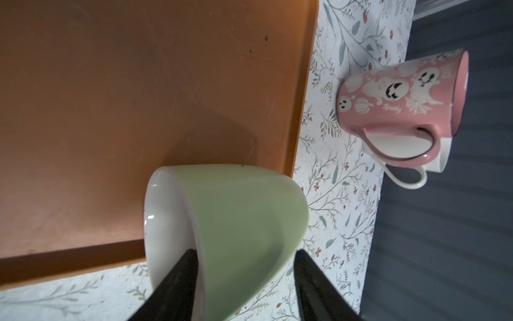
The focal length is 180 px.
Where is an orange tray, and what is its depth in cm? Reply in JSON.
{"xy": [138, 86], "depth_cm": 11.9}
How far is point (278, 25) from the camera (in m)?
0.182
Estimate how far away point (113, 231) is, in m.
0.119
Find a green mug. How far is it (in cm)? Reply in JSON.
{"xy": [232, 212], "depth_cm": 8.3}
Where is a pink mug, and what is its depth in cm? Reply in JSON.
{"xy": [399, 105], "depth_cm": 21.1}
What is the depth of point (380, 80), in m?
0.229
